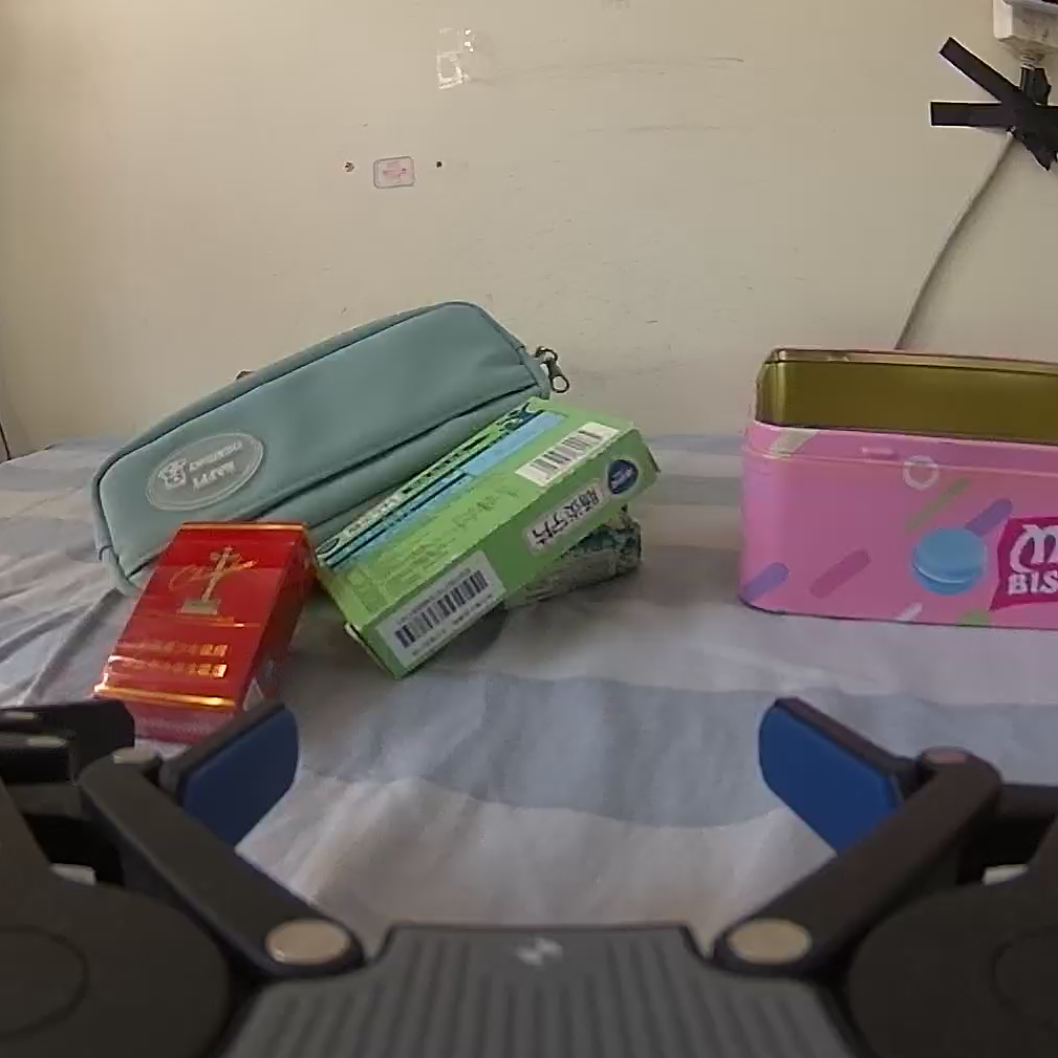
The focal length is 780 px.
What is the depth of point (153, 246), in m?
0.608
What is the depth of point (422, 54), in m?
0.510
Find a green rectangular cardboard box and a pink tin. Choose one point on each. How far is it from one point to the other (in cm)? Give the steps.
Green rectangular cardboard box: pixel (434, 557), depth: about 26.4 cm
Pink tin: pixel (877, 523), depth: about 26.2 cm
Offset in the image plane: about 15.7 cm
Depth offset = 26.4 - 26.2 = 0.2 cm
Straight-line distance = sqrt(offset in the image plane^2 + depth offset^2) = sqrt(15.7^2 + 0.2^2) = 15.7 cm
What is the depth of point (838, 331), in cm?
52.9
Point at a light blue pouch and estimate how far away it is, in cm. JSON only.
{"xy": [311, 438], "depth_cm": 33.2}
